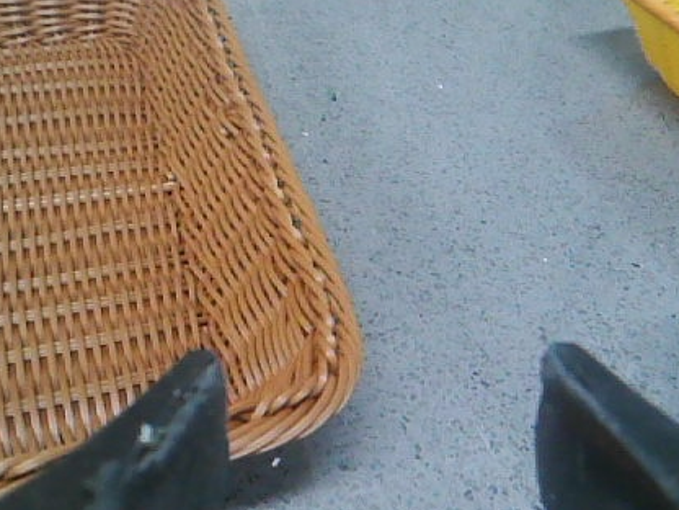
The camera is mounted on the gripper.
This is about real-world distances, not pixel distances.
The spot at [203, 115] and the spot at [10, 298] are 11 cm apart.
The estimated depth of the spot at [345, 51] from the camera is 51 cm.
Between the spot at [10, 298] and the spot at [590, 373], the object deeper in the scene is the spot at [10, 298].
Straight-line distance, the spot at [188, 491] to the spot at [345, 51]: 44 cm.
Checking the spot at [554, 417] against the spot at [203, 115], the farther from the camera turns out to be the spot at [203, 115].
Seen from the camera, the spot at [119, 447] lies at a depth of 8 cm.
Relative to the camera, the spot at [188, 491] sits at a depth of 10 cm.
